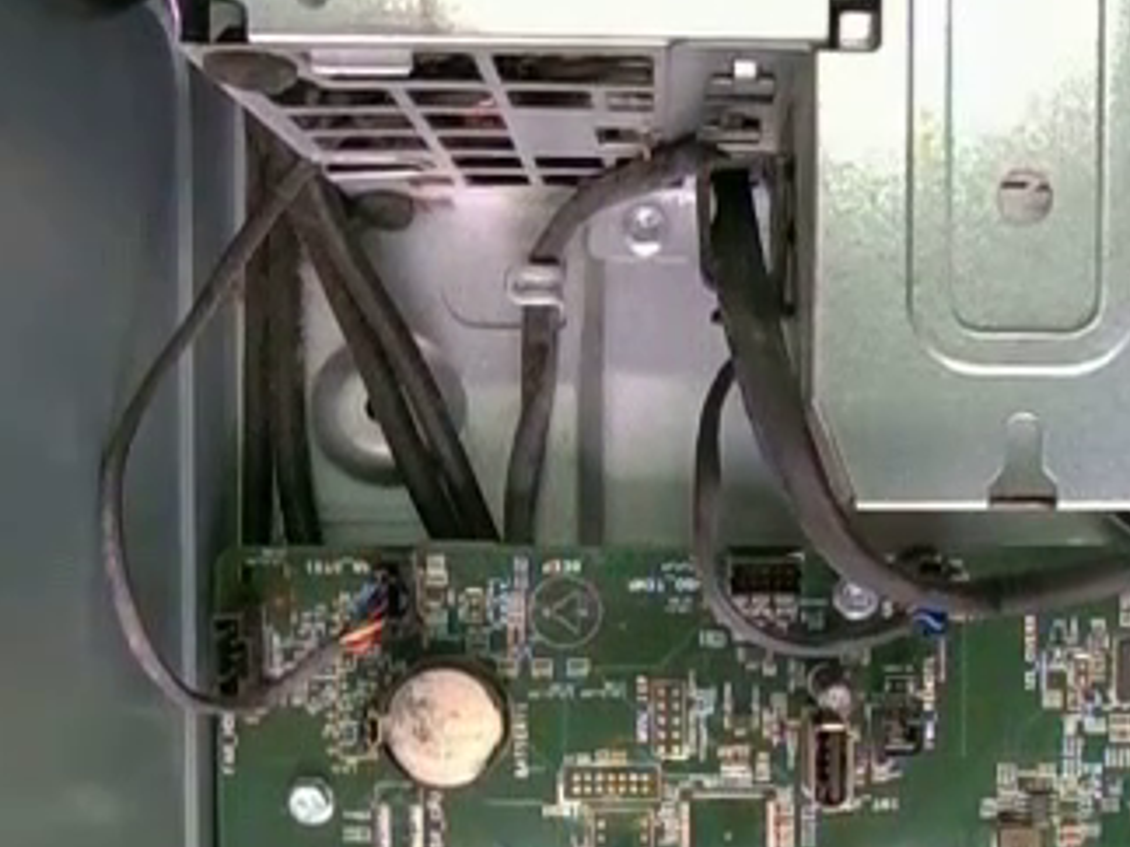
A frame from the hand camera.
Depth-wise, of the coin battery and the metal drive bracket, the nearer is the metal drive bracket.
